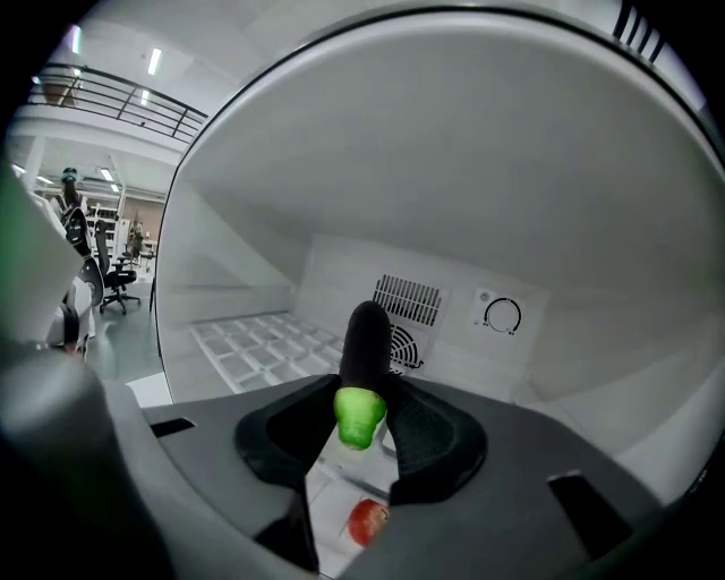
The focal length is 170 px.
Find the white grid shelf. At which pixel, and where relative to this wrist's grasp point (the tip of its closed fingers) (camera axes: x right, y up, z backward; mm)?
(255, 346), offset (-106, -7, -50)

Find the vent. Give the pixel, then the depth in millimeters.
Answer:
(407, 300), 213 millimeters

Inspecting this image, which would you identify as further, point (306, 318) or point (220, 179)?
point (306, 318)

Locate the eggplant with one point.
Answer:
(366,339)

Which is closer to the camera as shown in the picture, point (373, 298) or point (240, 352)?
point (240, 352)

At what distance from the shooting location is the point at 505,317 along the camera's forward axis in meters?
0.164

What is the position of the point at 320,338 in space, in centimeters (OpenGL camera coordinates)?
(-5.9, -6.7, -22.3)

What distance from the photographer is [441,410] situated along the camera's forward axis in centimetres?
6.1

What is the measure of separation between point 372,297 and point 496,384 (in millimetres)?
198

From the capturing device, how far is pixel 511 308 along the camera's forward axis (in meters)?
0.161

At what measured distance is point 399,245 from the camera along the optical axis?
202mm

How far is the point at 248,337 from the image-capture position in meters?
0.168

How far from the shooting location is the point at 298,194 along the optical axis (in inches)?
4.44

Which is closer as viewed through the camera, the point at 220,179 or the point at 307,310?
the point at 220,179

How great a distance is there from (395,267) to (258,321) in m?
0.199

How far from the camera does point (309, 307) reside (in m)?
0.274

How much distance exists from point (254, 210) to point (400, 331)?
23.2 cm

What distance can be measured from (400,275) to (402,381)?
145 mm

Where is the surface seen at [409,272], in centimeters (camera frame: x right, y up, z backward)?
(5.8, 2.1, -21.2)

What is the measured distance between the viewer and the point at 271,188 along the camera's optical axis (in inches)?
4.27
